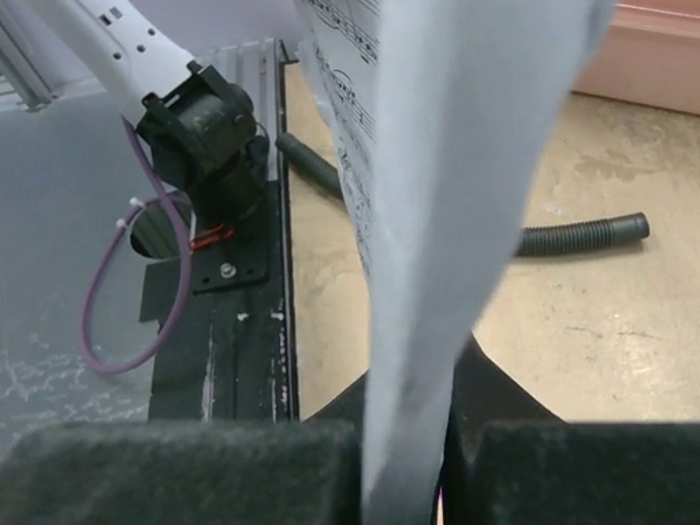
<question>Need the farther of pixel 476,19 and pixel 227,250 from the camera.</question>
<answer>pixel 227,250</answer>
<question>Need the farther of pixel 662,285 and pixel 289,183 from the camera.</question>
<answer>pixel 289,183</answer>
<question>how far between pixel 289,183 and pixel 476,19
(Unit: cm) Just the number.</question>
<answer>57.9</answer>
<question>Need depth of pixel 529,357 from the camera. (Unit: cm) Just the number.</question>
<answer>45.3</answer>
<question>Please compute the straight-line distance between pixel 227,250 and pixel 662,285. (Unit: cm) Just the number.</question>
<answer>38.9</answer>
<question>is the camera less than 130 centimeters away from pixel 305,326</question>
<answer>Yes.</answer>
